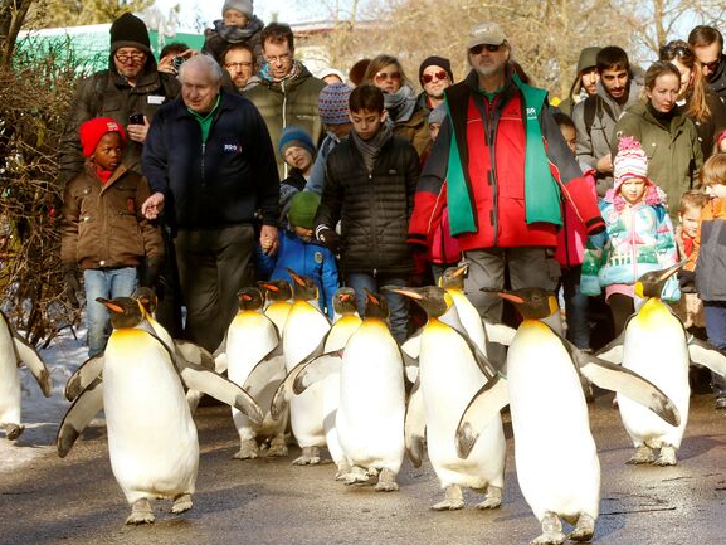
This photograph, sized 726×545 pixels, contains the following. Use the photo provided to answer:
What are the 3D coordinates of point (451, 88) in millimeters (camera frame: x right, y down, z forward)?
(491, -1025, 16063)

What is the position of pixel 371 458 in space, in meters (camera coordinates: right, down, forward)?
(0.04, 0.83, 12.84)

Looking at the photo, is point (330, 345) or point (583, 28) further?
point (583, 28)

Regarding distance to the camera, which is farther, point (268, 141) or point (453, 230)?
point (268, 141)

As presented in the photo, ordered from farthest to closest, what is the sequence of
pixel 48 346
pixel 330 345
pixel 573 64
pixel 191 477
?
pixel 573 64 > pixel 48 346 > pixel 330 345 > pixel 191 477

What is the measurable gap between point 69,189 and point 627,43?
53.1 meters

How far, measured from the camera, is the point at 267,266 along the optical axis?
1985 centimetres

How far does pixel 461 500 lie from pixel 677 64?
373 inches

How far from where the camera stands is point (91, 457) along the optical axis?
50.9 feet

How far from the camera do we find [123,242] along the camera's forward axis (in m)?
18.4

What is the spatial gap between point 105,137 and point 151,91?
1.74 meters

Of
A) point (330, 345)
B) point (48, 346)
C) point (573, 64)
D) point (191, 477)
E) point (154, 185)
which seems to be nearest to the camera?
point (191, 477)

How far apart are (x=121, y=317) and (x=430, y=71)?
31.7ft

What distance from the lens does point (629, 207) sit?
62.2ft

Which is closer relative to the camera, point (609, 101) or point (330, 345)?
point (330, 345)

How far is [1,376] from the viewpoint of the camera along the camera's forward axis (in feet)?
53.2

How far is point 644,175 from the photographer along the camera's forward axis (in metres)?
19.0

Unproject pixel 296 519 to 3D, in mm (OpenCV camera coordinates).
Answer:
(-268, 990, 11554)

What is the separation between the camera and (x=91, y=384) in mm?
12388

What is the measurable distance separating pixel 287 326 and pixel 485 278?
4.83 feet

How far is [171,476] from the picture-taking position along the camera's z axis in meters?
11.8

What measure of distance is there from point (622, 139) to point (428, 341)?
7430 mm

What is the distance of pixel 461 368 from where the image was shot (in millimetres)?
11911
